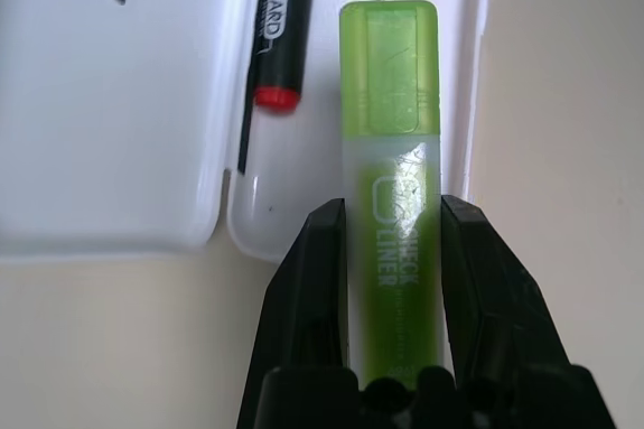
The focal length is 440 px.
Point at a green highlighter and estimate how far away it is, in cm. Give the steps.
Pixel: (389, 37)
Endpoints: (345, 196), (439, 193)
Size in pixels = sqrt((439 - 345)^2 + (196 - 193)^2) = 94 px
Actual size ≈ 2.3 cm
Depth = focal length * actual size / size in pixels = 440 * 2.3 / 94 = 10.8 cm
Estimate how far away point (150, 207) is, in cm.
14.1
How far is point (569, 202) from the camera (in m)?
0.17
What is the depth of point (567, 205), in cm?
16.9
